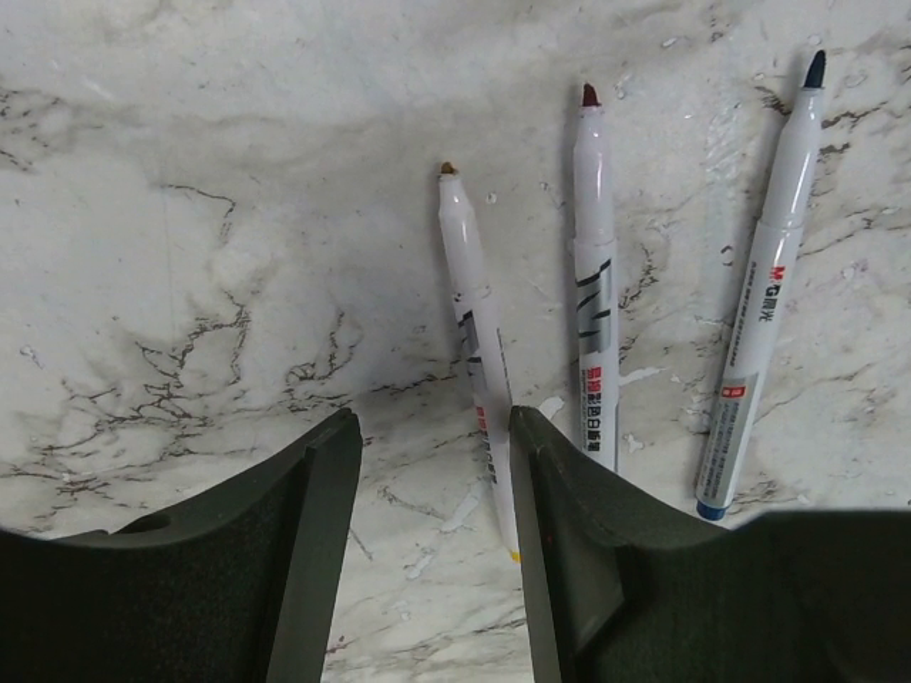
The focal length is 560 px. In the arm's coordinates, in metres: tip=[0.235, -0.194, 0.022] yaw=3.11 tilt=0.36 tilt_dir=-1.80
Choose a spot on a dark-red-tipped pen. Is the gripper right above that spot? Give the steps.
Dark-red-tipped pen: at (595, 285)
Spot straight below the gripper: (432, 399)
Error right in the picture ≈ 0.039 m
Error up in the picture ≈ 0.038 m
Picture right, in the arm's axes = (cos(yaw), sin(yaw)) = (cos(3.11), sin(3.11)) = (-1.000, 0.032)
Picture up, in the arm's axes = (-sin(yaw), cos(yaw)) = (-0.032, -1.000)
Move = error right × picture right + error up × picture up = 0.039 × (-1.000, 0.032) + 0.038 × (-0.032, -1.000) = (-0.040, -0.037) m
New position = tip + move = (0.235, -0.194) + (-0.040, -0.037) = (0.195, -0.231) m
Length of the move = √((-0.040)² + (-0.037)²) = 0.054 m
Lined up (within 0.02 m)? 0.054 ≥ 0.02, so no
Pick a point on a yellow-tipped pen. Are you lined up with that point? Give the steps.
Yellow-tipped pen: at (477, 327)
Spot straight below the gripper: (432, 399)
Error right in the picture ≈ 0.011 m
Error up in the picture ≈ 0.025 m
Picture right, in the arm's axes = (cos(yaw), sin(yaw)) = (cos(3.11), sin(3.11)) = (-1.000, 0.032)
Picture up, in the arm's axes = (-sin(yaw), cos(yaw)) = (-0.032, -1.000)
Move = error right × picture right + error up × picture up = 0.011 × (-1.000, 0.032) + 0.025 × (-0.032, -1.000) = (-0.012, -0.025) m
New position = tip + move = (0.235, -0.194) + (-0.012, -0.025) = (0.223, -0.219) m
Length of the move = √((-0.012)² + (-0.025)²) = 0.028 m
Lined up (within 0.02 m)? 0.028 ≥ 0.02, so no
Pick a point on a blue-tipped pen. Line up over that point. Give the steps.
Blue-tipped pen: at (762, 285)
Spot straight below the gripper: (432, 399)
Error right in the picture ≈ 0.081 m
Error up in the picture ≈ 0.036 m
Picture right, in the arm's axes = (cos(yaw), sin(yaw)) = (cos(3.11), sin(3.11)) = (-1.000, 0.032)
Picture up, in the arm's axes = (-sin(yaw), cos(yaw)) = (-0.032, -1.000)
Move = error right × picture right + error up × picture up = 0.081 × (-1.000, 0.032) + 0.036 × (-0.032, -1.000) = (-0.082, -0.033) m
New position = tip + move = (0.235, -0.194) + (-0.082, -0.033) = (0.153, -0.227) m
Length of the move = √((-0.082)² + (-0.033)²) = 0.088 m
Lined up before the move (within 0.02 m)? 0.088 ≥ 0.02, so no
